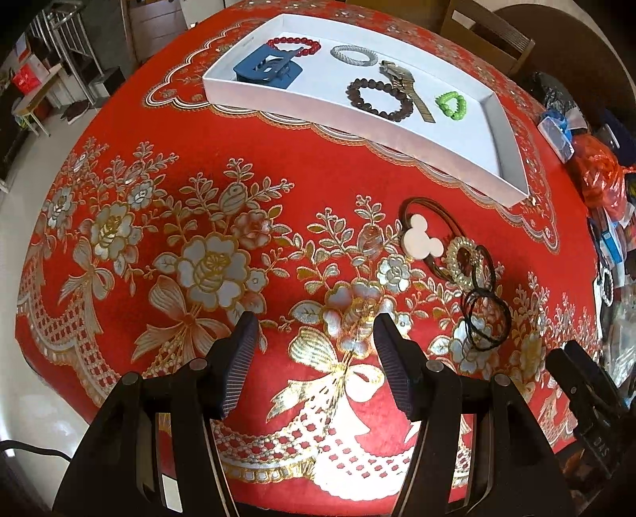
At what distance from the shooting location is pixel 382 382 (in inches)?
5.80

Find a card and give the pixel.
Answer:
(611, 247)

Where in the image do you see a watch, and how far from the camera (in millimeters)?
(405, 84), 219 millimeters

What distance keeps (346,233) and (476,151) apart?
20.1 centimetres

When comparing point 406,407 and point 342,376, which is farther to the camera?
point 342,376

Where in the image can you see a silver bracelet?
(353, 55)

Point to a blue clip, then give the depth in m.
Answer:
(264, 69), 0.191 m

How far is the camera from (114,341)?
0.128 metres

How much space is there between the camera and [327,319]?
0.504 ft

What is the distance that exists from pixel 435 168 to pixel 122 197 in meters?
0.282

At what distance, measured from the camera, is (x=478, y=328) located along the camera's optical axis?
0.165m

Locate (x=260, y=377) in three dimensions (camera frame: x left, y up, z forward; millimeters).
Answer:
(34, -74, 139)

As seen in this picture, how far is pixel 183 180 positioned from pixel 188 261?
0.067m

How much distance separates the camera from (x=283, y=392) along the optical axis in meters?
0.138

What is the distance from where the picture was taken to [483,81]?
296 millimetres

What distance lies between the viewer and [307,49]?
219mm

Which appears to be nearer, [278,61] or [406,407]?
[406,407]

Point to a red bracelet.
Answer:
(295,43)

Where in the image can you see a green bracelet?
(451, 104)

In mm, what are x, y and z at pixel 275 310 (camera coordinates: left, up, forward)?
(25, -32, 151)

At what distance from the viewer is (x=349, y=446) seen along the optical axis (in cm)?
13.3

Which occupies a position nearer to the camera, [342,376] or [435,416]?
[435,416]

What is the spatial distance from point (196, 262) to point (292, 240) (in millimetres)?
68
